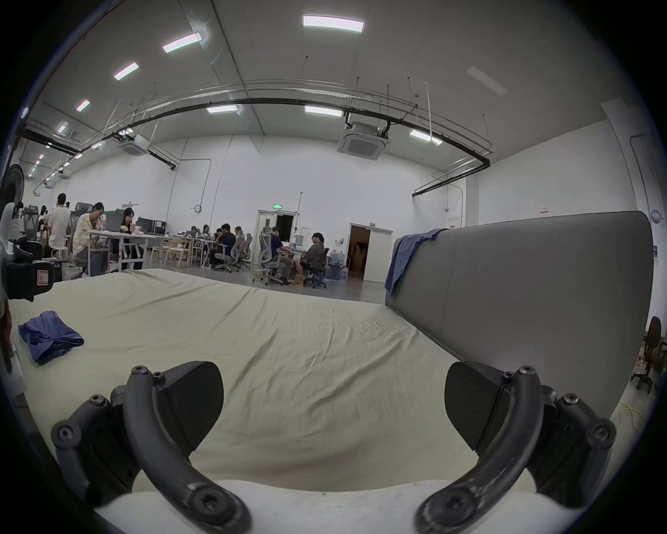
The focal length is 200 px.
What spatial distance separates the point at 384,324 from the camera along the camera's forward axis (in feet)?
3.139

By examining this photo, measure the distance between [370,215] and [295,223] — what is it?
112.97 inches

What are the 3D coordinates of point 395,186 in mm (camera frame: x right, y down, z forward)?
(2533, -3301, 7374)

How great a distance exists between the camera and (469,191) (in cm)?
631.0

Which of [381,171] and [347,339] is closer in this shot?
[347,339]

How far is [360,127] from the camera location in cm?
339.6

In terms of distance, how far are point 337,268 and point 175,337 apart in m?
6.045

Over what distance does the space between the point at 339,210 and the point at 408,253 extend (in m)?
6.471

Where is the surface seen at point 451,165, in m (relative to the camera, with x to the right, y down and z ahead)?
(4.796, -4.110, 6.389)

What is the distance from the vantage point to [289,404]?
1.115 feet

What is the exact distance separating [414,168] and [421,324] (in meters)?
8.496

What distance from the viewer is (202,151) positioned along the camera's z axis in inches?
250.60

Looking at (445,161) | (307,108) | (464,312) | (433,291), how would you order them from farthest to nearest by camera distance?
(445,161) → (307,108) → (433,291) → (464,312)

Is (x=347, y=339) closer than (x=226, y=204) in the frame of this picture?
Yes

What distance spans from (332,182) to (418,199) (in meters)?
3.647

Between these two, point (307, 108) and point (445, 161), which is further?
point (445, 161)

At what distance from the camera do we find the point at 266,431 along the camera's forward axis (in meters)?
0.253

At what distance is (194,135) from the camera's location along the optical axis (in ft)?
19.862

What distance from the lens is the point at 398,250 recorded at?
124.1 cm

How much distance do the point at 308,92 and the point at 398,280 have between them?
227.24 inches

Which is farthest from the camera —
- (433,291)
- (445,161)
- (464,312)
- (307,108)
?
(445,161)

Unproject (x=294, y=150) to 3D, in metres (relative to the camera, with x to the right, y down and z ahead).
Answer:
(-1.529, -4.626, 6.864)

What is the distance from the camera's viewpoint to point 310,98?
168.50 inches
